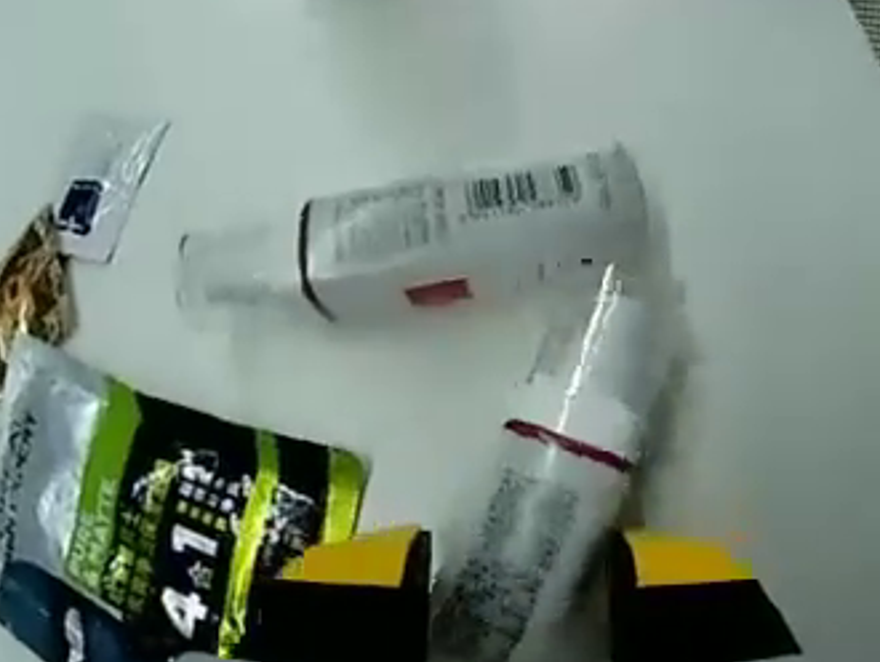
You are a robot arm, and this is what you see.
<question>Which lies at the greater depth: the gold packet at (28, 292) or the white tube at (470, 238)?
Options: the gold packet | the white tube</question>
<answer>the gold packet</answer>
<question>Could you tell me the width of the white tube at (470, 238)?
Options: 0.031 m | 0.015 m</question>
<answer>0.031 m</answer>
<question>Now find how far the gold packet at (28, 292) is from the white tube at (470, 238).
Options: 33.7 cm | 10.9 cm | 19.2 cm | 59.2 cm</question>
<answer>19.2 cm</answer>
